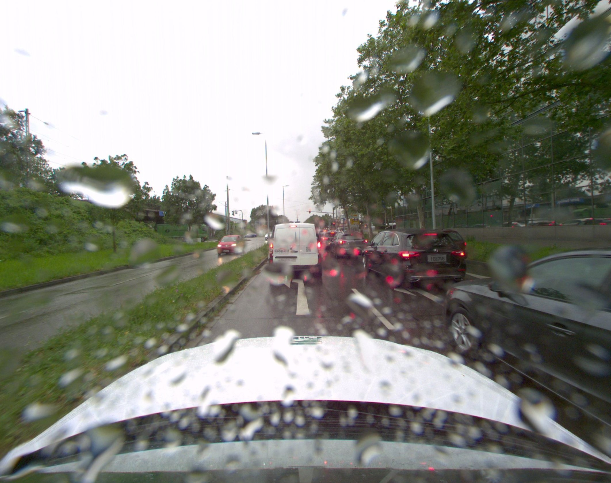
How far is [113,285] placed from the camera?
380 inches

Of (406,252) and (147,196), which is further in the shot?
(147,196)

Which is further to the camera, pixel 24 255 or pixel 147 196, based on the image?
pixel 147 196

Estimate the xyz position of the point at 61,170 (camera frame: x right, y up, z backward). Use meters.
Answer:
(-62.93, 17.97, -68.73)

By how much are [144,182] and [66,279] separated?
1259 centimetres

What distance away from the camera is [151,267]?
1839 centimetres

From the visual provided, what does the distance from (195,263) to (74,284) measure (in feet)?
18.3

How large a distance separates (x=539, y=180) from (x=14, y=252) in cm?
4645

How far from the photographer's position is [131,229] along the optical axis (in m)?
32.4

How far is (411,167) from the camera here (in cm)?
2158

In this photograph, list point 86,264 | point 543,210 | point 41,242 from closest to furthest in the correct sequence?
point 86,264 < point 41,242 < point 543,210

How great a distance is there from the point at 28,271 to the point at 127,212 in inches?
482

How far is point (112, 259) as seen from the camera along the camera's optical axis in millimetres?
16694

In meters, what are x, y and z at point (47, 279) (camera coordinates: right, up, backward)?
(-10.11, -1.48, -10.59)

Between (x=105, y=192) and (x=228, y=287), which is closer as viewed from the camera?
(x=228, y=287)

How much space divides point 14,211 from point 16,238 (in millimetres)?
6001

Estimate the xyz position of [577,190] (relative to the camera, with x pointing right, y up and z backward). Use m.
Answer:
(17.68, 3.29, -18.79)

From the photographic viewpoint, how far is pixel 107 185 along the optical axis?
18.3 m

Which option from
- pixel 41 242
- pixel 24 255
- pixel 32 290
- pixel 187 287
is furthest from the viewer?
pixel 41 242

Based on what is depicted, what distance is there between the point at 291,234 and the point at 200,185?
29.5 meters

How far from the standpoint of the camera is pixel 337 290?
8.77 m

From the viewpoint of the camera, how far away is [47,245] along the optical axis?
19.3 m

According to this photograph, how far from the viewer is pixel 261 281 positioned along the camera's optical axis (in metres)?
8.72
